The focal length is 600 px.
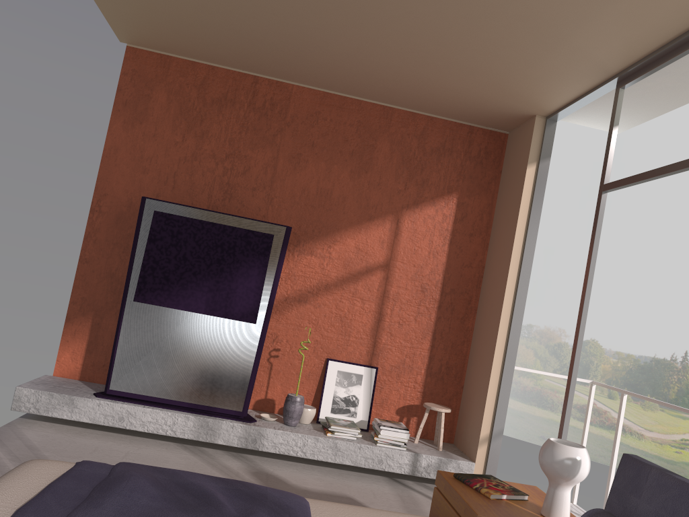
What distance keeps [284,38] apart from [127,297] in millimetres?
2301

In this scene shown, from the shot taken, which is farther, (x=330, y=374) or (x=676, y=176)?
(x=676, y=176)

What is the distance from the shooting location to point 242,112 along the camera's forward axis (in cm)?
525

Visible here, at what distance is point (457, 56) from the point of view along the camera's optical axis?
415cm

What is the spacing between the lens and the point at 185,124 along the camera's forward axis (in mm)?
5179

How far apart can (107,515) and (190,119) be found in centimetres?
400

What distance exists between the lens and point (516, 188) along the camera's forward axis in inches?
200

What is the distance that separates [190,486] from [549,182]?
21560mm

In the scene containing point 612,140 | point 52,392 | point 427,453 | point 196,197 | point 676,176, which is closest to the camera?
point 612,140

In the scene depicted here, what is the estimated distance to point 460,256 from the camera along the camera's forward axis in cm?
543

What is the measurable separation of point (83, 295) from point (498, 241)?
11.8ft

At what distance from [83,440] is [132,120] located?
263cm

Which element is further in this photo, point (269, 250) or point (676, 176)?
point (676, 176)

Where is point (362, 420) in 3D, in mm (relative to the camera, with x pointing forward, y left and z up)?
(5159, -154, -1399)

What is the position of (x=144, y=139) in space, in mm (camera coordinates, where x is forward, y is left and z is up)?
(5133, 1716, 1022)

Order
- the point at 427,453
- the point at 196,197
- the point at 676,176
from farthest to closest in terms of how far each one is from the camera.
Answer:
1. the point at 676,176
2. the point at 196,197
3. the point at 427,453

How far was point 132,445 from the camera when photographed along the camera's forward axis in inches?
173

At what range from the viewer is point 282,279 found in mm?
5223

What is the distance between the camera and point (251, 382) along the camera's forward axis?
470 cm

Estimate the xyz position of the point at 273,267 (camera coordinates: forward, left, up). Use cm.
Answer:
(481, 57, -7)

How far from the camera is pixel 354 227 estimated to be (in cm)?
532

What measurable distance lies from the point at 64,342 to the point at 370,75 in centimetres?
336

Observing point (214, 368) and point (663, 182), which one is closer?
point (214, 368)
